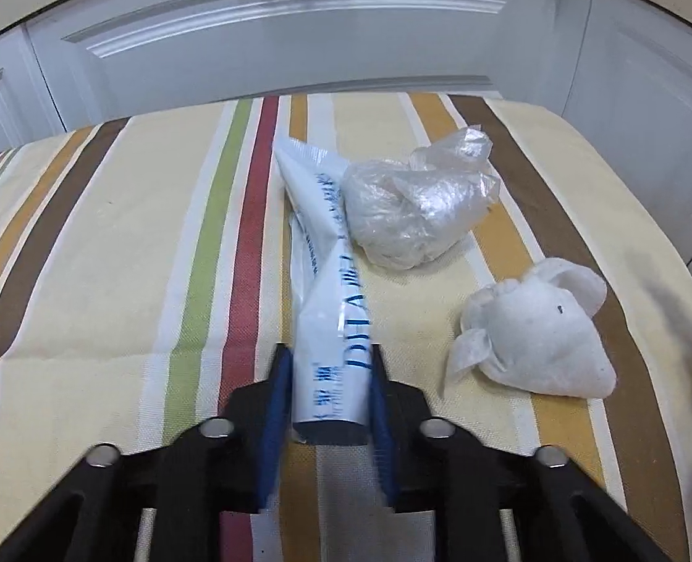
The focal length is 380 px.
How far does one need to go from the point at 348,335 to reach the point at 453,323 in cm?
5.0

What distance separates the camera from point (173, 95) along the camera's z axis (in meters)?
0.44

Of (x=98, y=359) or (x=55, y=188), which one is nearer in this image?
(x=98, y=359)

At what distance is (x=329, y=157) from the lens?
0.16 meters

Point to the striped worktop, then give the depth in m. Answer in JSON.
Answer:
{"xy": [38, 260], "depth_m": 0.163}

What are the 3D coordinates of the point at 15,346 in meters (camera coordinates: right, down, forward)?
(-0.157, 0.034, 0.129)

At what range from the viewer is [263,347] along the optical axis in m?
0.14

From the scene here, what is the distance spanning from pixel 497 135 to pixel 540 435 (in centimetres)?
19.2

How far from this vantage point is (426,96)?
10.30 inches

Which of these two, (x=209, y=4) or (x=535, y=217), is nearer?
(x=535, y=217)

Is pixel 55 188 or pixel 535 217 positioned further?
pixel 55 188

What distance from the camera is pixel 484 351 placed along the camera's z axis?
11.2cm

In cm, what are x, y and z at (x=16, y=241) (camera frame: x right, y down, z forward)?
(-20.7, -2.2, 17.3)

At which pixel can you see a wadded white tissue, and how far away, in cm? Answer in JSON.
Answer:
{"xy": [539, 340], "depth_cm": 10.6}

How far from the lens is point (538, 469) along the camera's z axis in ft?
0.21

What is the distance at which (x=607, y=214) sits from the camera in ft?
0.59

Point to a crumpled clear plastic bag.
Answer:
(415,210)

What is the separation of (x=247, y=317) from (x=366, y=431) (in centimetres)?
6.6

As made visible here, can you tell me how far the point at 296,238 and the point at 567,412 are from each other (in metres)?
0.13

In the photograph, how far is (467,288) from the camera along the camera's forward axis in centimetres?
15.0
